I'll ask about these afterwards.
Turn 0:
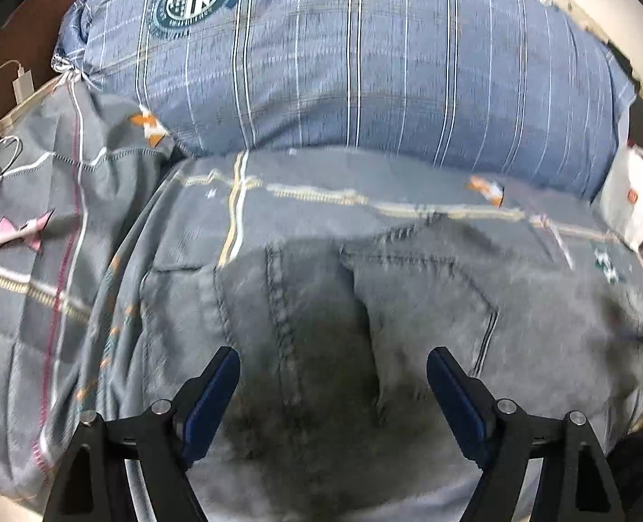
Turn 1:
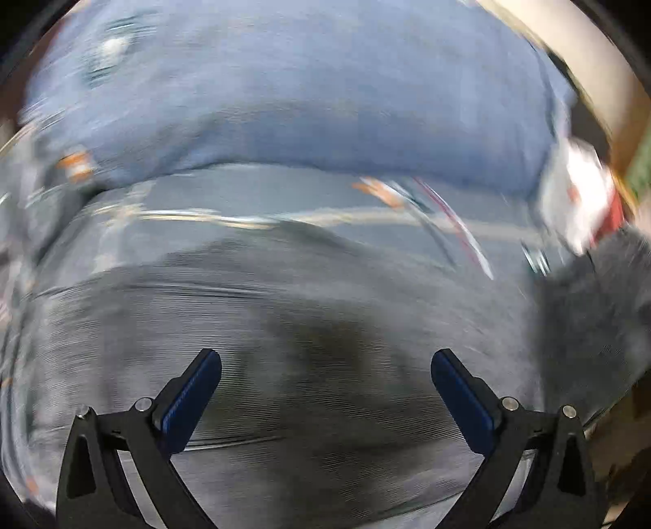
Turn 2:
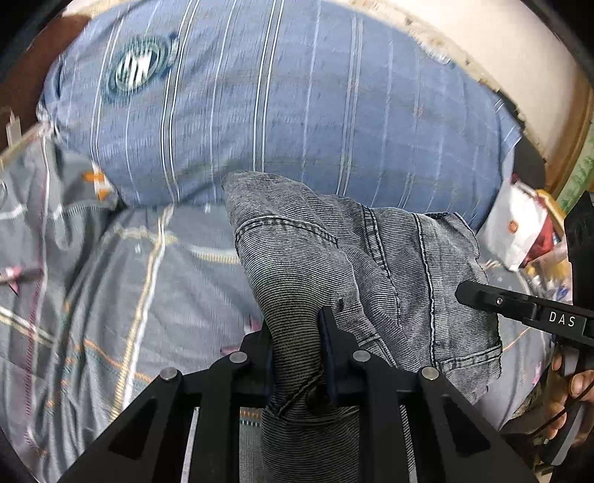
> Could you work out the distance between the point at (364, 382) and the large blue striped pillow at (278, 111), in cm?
approx. 36.7 centimeters
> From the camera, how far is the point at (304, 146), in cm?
approx. 34.6 centimeters
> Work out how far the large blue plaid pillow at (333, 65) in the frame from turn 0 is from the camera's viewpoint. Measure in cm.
approx. 30.1 centimeters
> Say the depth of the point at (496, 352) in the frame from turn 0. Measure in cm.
approx. 16.0 centimeters
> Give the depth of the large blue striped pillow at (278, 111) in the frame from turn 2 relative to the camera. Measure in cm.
approx. 30.9 centimeters
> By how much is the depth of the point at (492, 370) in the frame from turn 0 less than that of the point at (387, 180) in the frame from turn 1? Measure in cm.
20.9 centimeters
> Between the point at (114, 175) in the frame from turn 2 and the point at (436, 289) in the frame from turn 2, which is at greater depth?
the point at (114, 175) in the frame from turn 2
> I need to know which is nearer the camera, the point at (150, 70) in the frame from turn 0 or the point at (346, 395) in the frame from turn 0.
the point at (346, 395) in the frame from turn 0
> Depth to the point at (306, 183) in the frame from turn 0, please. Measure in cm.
approx. 30.5 centimeters
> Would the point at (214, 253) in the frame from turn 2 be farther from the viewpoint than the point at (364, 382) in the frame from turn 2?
yep
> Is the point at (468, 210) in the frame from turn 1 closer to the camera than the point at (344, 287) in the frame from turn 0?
nope
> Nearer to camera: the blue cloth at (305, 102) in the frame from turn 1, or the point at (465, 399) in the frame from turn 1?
the point at (465, 399) in the frame from turn 1
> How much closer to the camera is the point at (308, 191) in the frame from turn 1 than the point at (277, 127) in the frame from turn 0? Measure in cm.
5.4 centimeters
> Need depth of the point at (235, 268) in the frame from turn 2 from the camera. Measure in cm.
approx. 26.9 centimeters
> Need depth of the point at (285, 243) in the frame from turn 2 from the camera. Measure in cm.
approx. 12.1 centimeters
